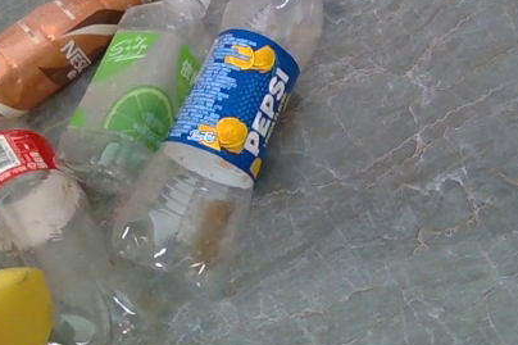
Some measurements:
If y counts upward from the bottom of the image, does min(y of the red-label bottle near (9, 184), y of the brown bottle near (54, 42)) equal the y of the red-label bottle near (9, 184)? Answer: yes
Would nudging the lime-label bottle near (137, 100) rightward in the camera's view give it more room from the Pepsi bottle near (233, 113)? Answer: no
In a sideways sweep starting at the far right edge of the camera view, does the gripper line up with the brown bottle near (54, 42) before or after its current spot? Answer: after
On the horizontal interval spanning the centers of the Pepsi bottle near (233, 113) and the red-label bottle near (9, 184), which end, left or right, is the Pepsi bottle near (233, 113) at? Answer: right
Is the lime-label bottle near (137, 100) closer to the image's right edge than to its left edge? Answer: no
